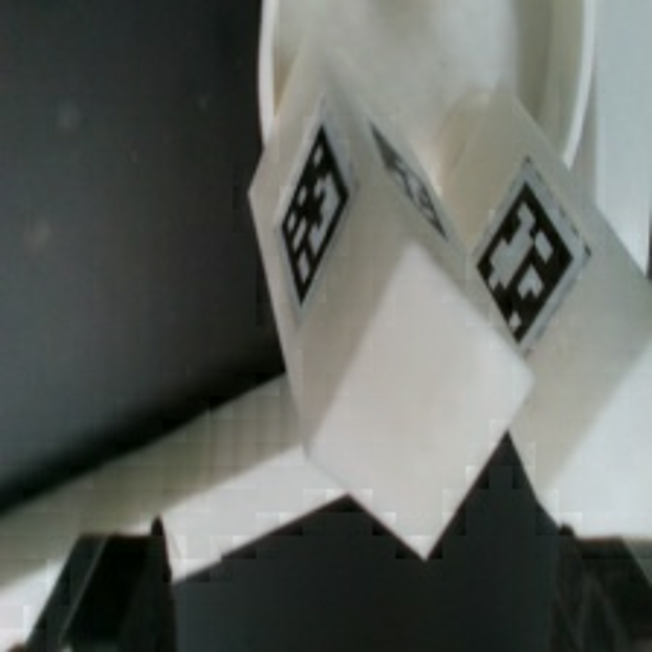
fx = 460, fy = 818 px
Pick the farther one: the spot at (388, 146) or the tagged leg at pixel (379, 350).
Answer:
the spot at (388, 146)
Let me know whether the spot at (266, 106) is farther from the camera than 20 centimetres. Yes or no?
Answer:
no
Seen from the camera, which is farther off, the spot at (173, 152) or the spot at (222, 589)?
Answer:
the spot at (222, 589)
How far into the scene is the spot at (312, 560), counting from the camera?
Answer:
23.7 centimetres
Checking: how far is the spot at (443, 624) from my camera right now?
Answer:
26.3 centimetres
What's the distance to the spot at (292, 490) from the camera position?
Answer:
18.0 centimetres
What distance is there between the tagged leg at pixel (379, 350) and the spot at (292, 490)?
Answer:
10.0 centimetres
